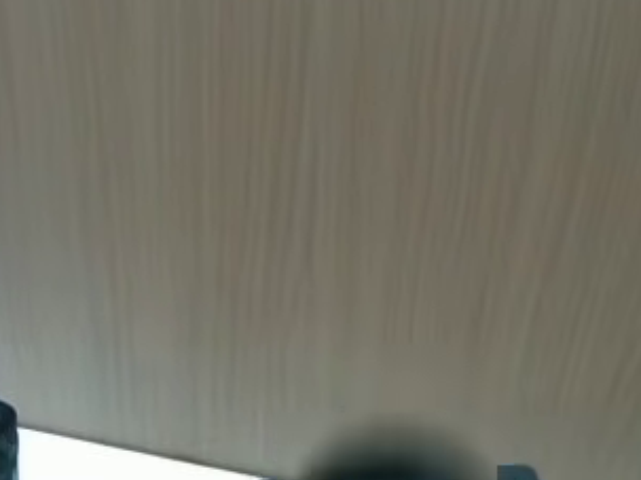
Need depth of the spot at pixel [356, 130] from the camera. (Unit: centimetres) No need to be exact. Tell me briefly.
It's 42 cm away.
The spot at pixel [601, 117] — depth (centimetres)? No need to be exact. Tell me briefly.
38 cm from the camera.
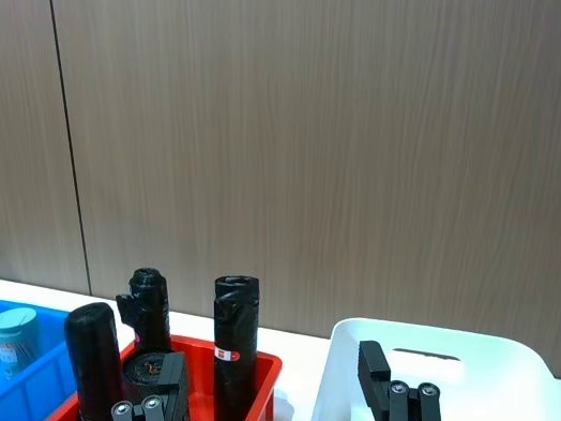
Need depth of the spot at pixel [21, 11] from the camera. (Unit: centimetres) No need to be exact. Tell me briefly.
It's 62 cm away.
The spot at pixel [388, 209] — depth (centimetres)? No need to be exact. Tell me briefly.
55 cm from the camera.
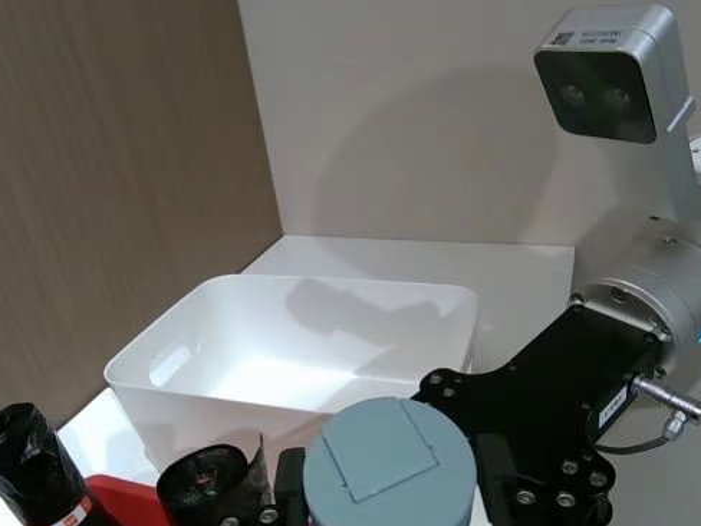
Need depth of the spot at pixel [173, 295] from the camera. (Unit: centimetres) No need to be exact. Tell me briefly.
It's 76 cm away.
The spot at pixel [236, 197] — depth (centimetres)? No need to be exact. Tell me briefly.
87 cm from the camera.
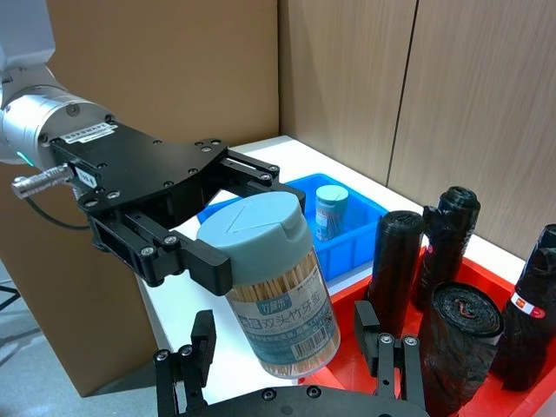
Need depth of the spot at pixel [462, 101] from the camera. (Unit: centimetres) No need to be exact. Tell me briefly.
It's 52 cm away.
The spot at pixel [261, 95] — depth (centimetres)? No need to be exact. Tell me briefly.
89 cm from the camera.
